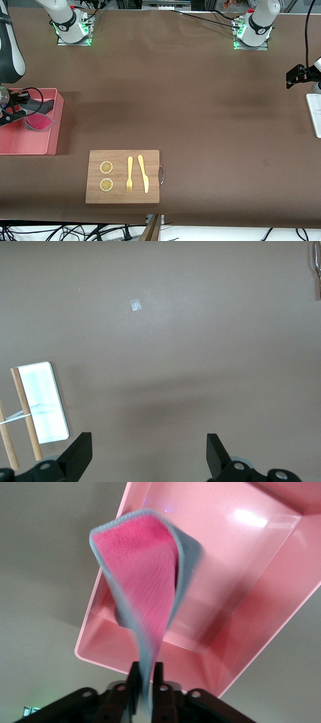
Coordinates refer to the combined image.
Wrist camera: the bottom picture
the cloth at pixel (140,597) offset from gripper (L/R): 0.8 cm to the left.
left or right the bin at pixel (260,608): Right.
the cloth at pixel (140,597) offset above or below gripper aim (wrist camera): 6.3 cm up.
